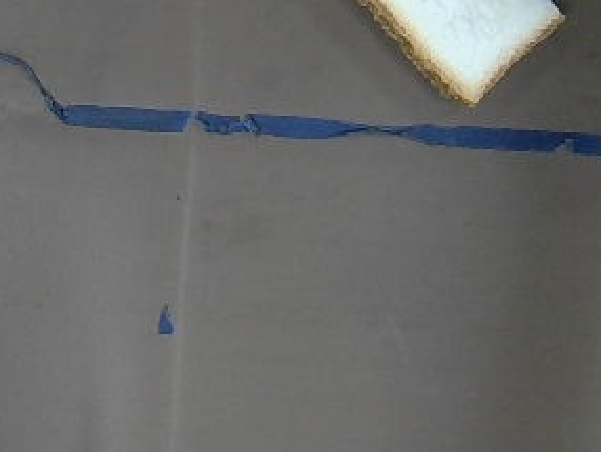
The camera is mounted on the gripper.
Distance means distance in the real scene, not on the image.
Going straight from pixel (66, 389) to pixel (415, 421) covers 17cm.
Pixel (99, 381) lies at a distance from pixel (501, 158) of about 22cm.
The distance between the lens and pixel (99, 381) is 46cm.
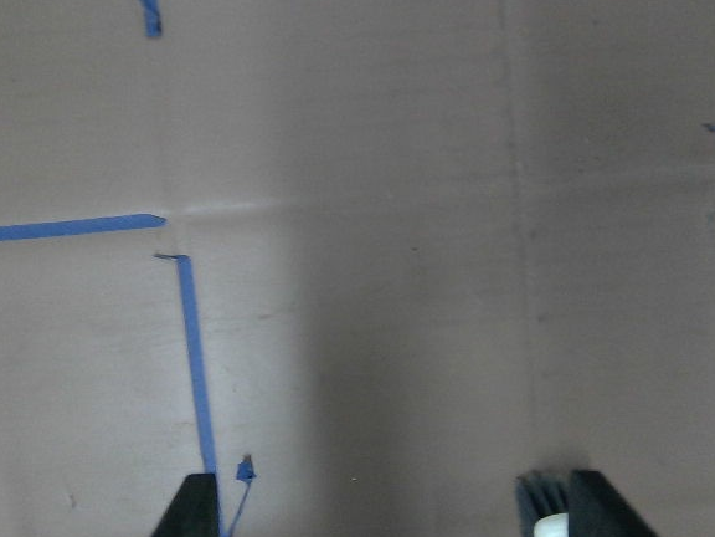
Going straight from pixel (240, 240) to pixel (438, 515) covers 24cm.
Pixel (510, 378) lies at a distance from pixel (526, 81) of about 21cm.
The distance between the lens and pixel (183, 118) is 40cm.
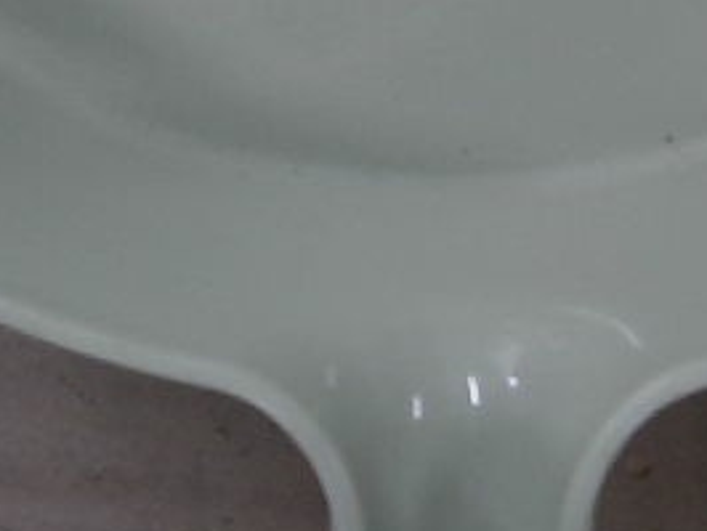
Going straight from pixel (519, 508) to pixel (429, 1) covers 8cm.
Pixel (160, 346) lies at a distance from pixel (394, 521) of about 3cm.
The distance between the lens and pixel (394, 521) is 14cm.
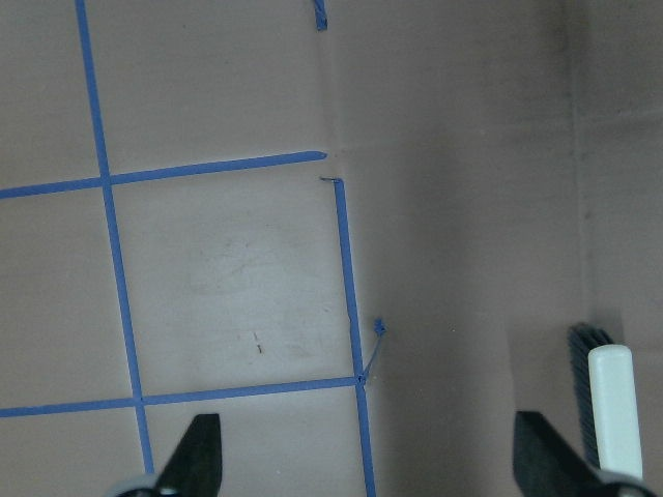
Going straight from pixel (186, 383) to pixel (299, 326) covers 14cm.
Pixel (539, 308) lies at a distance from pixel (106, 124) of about 49cm.
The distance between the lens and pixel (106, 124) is 50cm.
